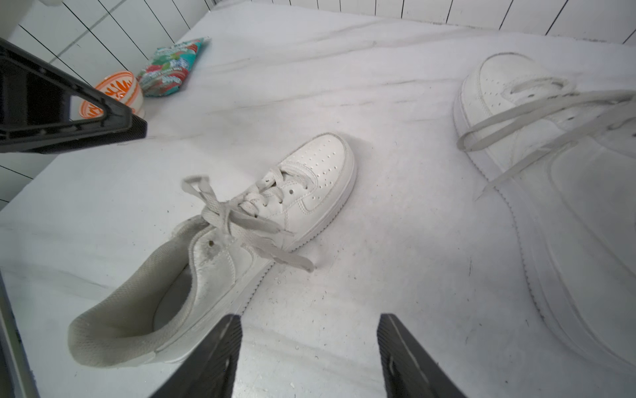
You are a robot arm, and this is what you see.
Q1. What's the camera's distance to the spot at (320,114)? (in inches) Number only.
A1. 13.3

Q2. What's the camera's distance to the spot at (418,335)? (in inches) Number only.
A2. 7.8

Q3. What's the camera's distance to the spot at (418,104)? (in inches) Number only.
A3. 11.9

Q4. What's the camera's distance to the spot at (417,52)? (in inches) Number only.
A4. 13.5

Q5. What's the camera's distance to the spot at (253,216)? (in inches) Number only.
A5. 7.4

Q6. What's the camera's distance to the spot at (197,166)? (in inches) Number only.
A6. 13.9

